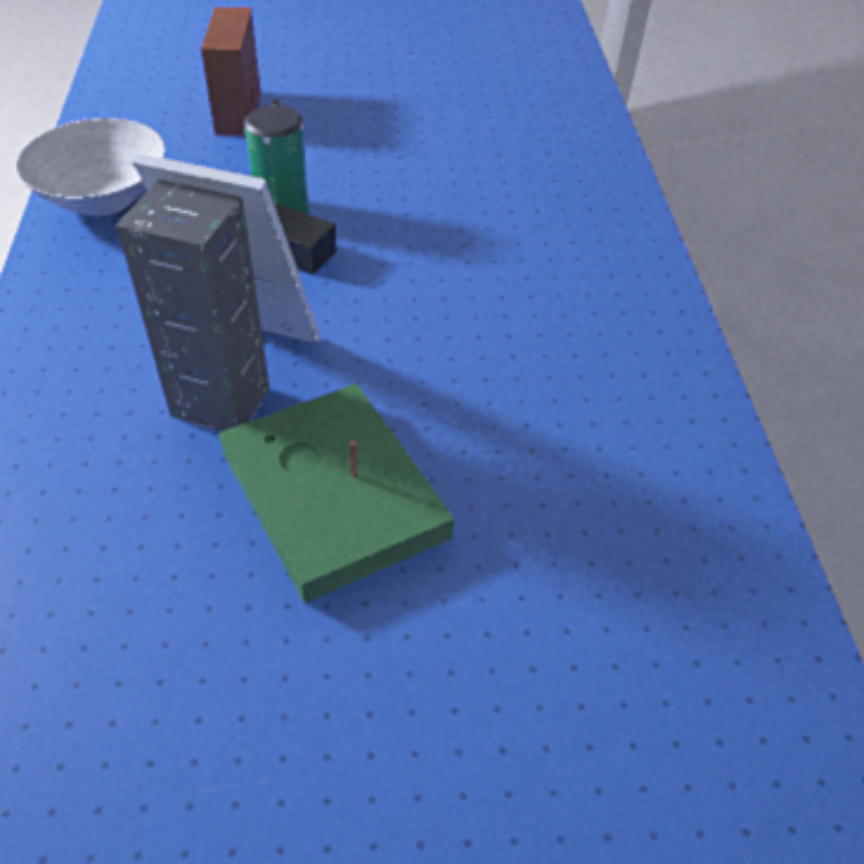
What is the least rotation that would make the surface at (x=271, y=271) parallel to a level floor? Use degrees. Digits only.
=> 70
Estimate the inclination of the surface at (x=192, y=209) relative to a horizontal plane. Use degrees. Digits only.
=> 0
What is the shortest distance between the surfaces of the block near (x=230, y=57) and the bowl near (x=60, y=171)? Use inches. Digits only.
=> 4.2
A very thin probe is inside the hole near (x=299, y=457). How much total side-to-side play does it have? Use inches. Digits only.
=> 1.5
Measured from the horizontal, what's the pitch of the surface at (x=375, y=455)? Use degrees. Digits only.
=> 0
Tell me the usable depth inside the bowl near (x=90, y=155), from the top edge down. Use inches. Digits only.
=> 2.2
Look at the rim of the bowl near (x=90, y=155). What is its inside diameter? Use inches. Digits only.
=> 6.8
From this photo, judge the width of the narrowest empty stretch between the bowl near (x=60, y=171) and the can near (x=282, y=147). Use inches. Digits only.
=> 4.3
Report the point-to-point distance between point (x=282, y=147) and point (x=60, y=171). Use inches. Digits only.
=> 12.5
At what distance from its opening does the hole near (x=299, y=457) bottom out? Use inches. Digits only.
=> 0.2
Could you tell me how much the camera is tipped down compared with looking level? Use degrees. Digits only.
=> 47
